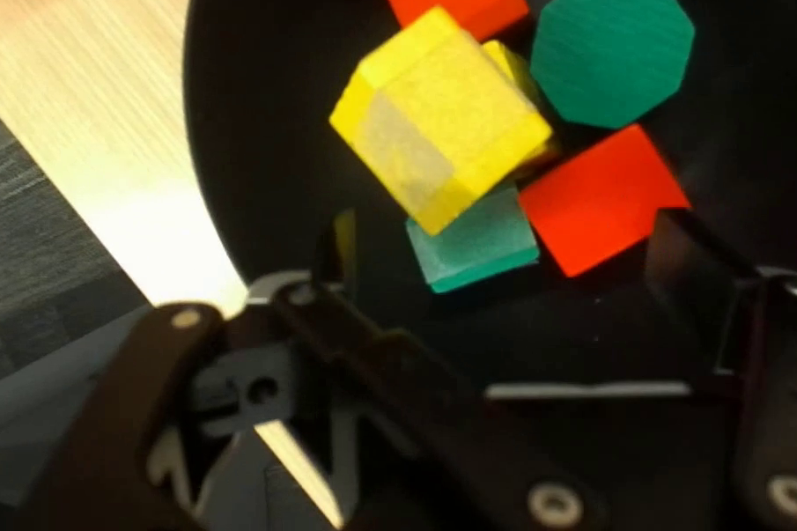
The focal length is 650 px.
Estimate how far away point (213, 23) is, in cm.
17.8
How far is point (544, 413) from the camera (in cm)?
8.7
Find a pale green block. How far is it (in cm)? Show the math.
Position in the image: (476, 241)
Edges: (417, 260), (527, 220)
Apparent size = sqrt((527 - 417)**2 + (260 - 220)**2) = 117 px
Physical size ~ 3.2 cm
Depth = focal length * physical size / apparent size = 650 * 3.2 / 117 = 17.8 cm
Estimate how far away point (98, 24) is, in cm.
25.3
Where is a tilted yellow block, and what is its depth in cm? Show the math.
Position in the image: (445, 121)
Edges: (384, 43), (495, 185)
Apparent size = sqrt((495 - 384)**2 + (185 - 43)**2) = 180 px
Physical size ~ 4.2 cm
Depth = focal length * physical size / apparent size = 650 * 4.2 / 180 = 15.2 cm
